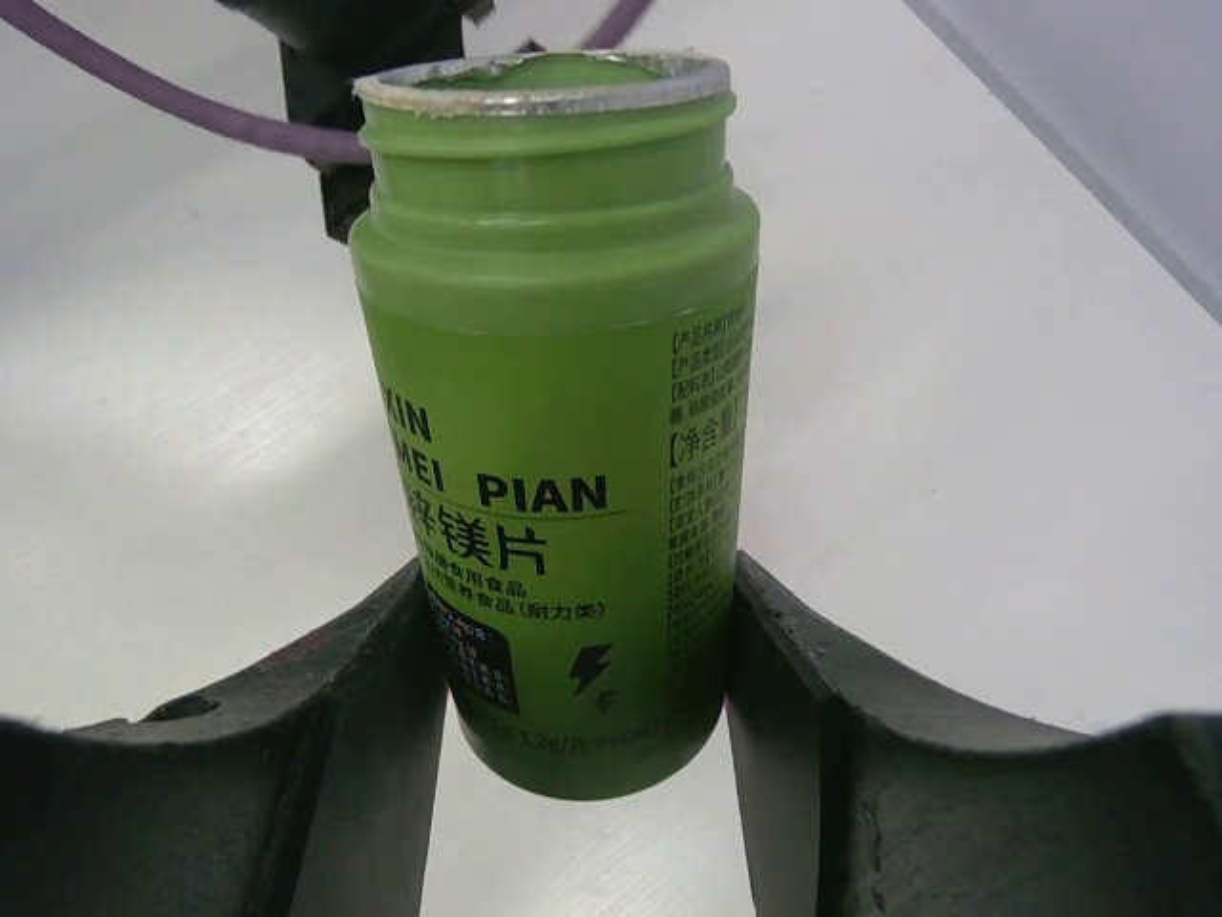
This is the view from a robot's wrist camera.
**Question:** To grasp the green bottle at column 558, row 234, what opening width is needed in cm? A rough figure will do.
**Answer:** 4

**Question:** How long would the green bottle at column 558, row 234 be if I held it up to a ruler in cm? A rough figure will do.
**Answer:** 11

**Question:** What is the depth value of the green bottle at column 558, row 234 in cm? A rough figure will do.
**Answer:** 7

